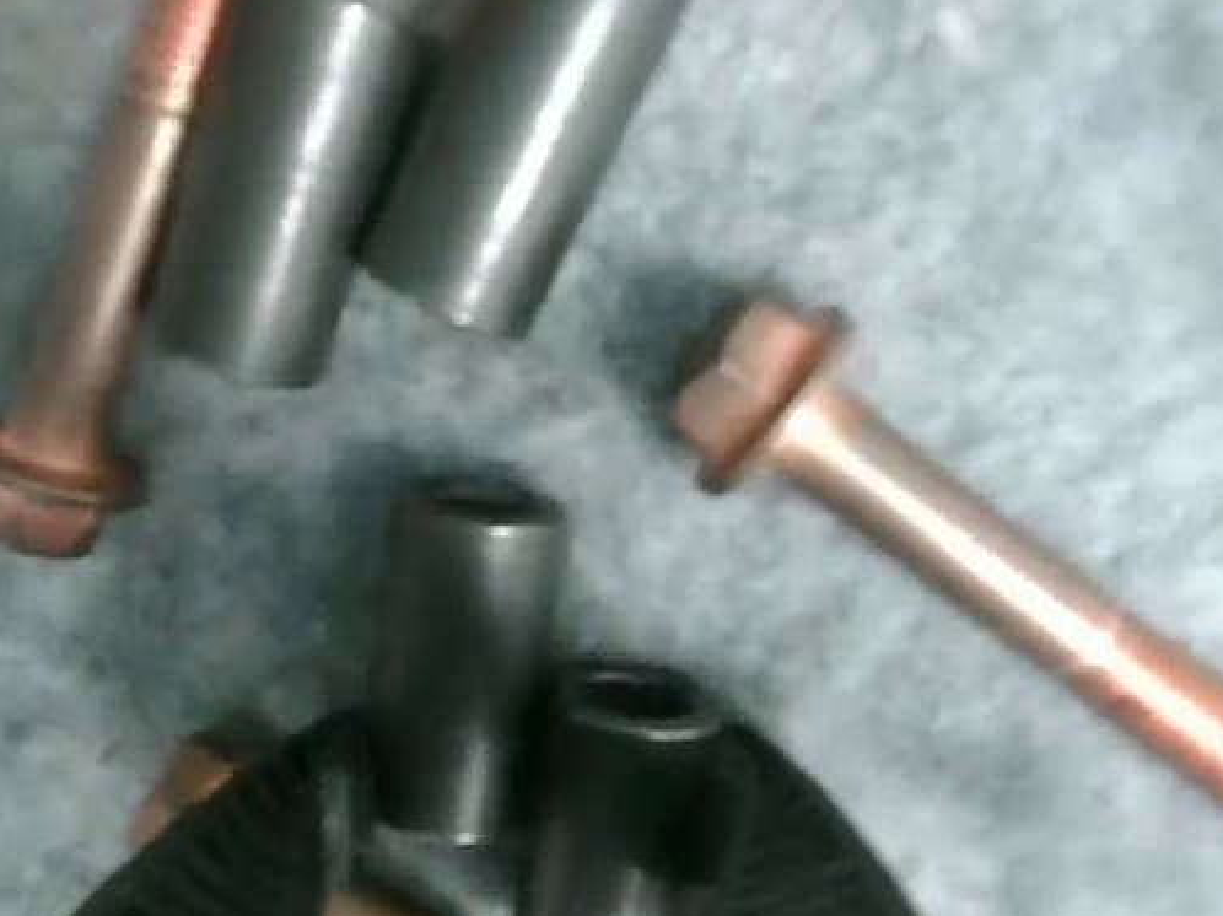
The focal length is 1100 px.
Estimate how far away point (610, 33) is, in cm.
9.0
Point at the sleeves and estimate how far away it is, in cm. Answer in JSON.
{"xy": [276, 192], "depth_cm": 9.7}
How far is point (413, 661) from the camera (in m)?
0.110
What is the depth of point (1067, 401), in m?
0.100
